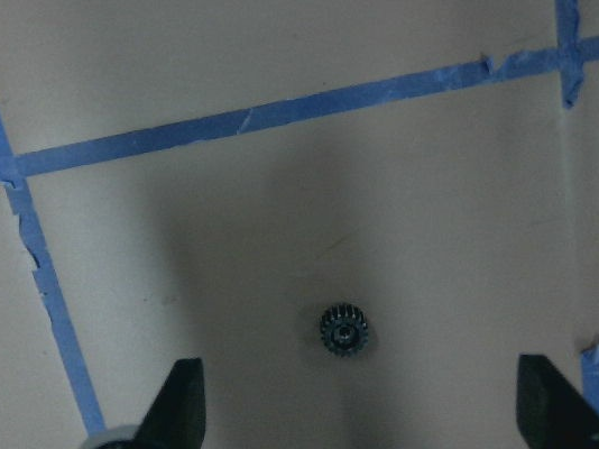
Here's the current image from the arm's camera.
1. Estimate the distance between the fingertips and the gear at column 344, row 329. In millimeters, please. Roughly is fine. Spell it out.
Eighty-one millimetres
